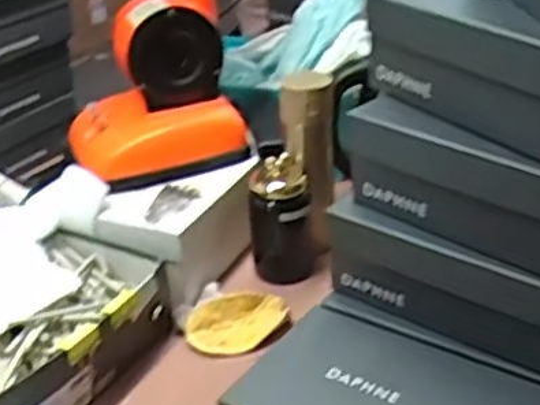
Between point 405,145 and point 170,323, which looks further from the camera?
point 170,323

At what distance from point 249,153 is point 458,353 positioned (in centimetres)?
44.2

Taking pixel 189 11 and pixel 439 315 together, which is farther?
pixel 189 11

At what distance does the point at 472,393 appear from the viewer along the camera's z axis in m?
0.68

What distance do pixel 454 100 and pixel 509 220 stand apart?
0.12 m

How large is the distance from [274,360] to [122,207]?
0.31 meters

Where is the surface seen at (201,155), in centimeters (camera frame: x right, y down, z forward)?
(-9.0, -6.2, 105.5)

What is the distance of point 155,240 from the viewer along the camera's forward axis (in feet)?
2.98

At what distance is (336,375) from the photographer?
0.70 m

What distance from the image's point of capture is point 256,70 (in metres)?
1.25

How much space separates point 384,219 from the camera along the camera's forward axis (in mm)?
734

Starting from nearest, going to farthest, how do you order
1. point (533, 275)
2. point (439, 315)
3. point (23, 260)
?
point (533, 275) → point (439, 315) → point (23, 260)

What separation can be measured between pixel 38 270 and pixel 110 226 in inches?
3.61

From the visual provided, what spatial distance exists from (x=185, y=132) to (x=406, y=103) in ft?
1.26

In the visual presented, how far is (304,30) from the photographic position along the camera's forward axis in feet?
3.89

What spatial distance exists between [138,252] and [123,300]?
10.6 centimetres

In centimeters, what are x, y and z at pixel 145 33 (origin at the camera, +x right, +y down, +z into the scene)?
(-14.9, -20.3, 96.7)

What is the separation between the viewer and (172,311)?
925 millimetres

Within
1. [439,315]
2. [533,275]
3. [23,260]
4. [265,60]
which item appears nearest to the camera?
[533,275]

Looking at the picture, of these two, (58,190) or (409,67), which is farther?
(58,190)

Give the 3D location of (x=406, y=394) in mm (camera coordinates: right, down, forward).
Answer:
(117, 165, 675)

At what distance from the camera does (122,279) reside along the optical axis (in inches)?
36.93

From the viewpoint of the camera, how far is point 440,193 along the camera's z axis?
2.246 ft
